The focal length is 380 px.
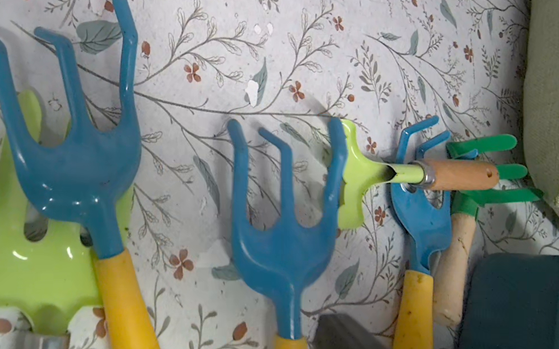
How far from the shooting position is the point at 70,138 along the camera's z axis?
5.84 inches

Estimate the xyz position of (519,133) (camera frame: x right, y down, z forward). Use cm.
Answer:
(23.7, -4.6, 49.9)

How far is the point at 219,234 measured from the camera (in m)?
0.223

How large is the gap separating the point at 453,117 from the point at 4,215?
385 mm

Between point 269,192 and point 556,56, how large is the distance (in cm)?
35.4

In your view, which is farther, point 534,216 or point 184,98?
point 534,216

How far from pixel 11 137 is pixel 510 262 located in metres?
0.392

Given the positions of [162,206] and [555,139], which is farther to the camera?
[555,139]

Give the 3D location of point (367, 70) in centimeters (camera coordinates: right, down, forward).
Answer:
(6.5, -7.8, 33.1)

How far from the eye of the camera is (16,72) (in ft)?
0.480

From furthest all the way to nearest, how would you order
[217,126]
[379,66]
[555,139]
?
1. [555,139]
2. [379,66]
3. [217,126]

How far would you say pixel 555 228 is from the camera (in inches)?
20.65

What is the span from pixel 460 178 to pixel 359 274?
11.3 cm

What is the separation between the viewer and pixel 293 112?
27.1cm

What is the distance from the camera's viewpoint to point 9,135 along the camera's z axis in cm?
12.5

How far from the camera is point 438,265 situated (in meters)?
0.355

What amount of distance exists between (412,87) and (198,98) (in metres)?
0.219

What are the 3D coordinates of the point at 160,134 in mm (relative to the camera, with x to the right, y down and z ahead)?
(-64, -20, 199)

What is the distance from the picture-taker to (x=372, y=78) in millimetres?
334

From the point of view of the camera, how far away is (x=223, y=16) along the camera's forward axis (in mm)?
234

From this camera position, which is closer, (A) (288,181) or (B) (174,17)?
(B) (174,17)

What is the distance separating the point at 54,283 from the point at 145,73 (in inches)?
4.25

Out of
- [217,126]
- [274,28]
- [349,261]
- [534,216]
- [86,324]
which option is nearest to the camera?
[86,324]
